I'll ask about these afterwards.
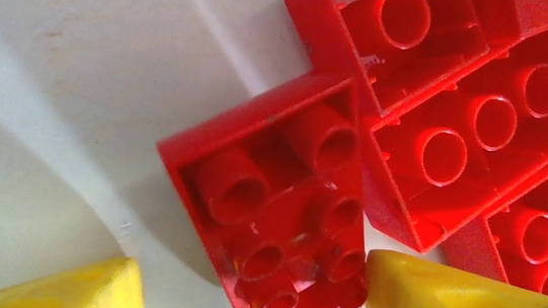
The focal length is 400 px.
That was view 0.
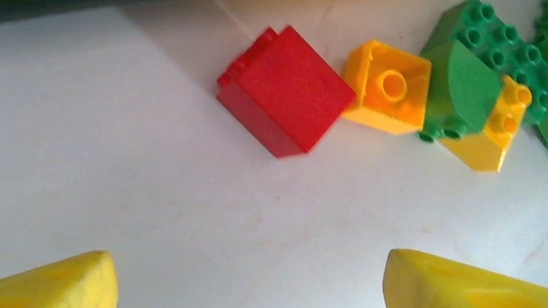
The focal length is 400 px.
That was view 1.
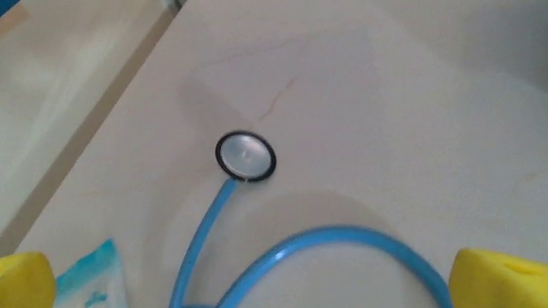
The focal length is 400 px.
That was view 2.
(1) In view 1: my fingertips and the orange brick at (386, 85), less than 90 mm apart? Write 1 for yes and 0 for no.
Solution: 0
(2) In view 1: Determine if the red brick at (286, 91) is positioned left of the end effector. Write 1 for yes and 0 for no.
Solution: 0
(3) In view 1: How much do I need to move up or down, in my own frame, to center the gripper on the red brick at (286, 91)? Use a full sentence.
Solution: Seen from the wrist camera, the red brick at (286, 91) sits off the gripper axis vertically, at 19 mm up.
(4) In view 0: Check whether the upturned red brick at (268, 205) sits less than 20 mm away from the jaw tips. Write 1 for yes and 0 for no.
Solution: 0
